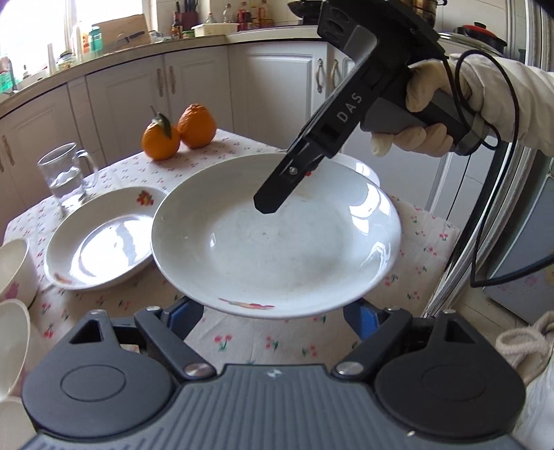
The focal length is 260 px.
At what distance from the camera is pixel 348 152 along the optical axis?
3.229 ft

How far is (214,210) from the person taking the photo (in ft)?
0.65

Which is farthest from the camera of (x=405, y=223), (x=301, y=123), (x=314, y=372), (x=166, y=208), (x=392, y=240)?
(x=301, y=123)

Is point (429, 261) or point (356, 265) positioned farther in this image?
point (429, 261)

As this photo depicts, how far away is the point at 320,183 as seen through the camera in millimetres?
227

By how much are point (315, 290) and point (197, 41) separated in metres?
1.29

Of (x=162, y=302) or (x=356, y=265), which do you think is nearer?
(x=356, y=265)

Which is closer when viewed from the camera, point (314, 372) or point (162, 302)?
point (314, 372)

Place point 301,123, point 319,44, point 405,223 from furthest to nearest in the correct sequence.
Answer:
1. point 301,123
2. point 319,44
3. point 405,223

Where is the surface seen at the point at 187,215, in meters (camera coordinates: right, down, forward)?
(-0.064, -0.012, 0.182)

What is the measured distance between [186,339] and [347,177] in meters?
0.19

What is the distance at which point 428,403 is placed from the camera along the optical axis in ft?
0.14

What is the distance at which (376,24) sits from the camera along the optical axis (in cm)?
11.9

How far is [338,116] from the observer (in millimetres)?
122

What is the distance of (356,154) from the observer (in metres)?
0.96

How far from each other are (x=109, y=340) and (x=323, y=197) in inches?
7.72

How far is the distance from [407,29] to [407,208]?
10.10 inches

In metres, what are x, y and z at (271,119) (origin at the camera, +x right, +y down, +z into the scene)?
(-0.019, -0.553, 1.182)

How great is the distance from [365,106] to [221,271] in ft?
0.43

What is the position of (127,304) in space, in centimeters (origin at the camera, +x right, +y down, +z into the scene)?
(-14.3, 6.9, 21.4)

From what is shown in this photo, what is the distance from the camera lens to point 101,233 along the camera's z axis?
290 mm

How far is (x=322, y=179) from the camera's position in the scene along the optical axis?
0.743ft

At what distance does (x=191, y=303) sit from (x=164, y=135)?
0.41m
